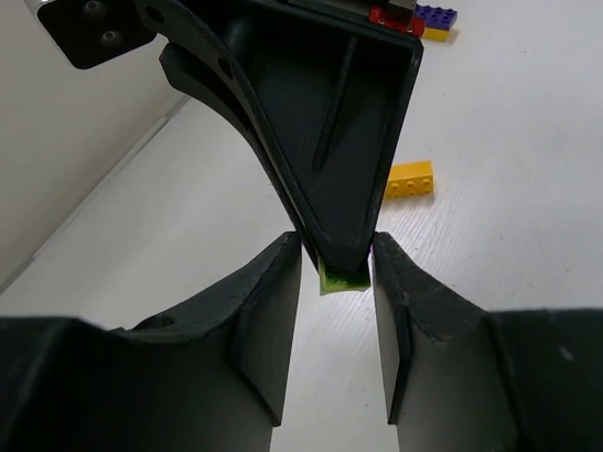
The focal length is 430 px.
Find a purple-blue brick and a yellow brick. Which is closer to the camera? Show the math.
Purple-blue brick: pixel (439, 19), depth ≈ 57.1 cm
Yellow brick: pixel (409, 179), depth ≈ 43.9 cm
Compare the depths: 43.9 < 57.1
Closer to the camera: yellow brick
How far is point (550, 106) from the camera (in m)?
0.493
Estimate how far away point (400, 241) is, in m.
0.433
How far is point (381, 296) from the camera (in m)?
0.105
